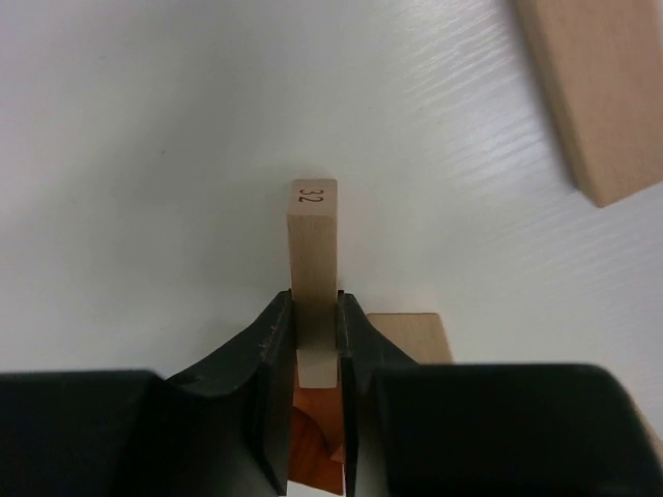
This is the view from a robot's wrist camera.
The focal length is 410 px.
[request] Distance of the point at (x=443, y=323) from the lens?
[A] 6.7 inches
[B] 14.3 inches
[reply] [A]
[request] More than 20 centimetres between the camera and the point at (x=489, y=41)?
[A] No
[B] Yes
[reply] [A]
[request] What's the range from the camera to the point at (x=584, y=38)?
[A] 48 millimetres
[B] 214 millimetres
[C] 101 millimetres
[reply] [C]
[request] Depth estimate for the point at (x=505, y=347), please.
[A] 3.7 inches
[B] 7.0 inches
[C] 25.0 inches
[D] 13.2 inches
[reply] [B]
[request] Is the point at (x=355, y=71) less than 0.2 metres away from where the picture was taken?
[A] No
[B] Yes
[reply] [B]
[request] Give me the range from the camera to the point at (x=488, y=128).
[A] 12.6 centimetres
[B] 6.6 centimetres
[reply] [A]
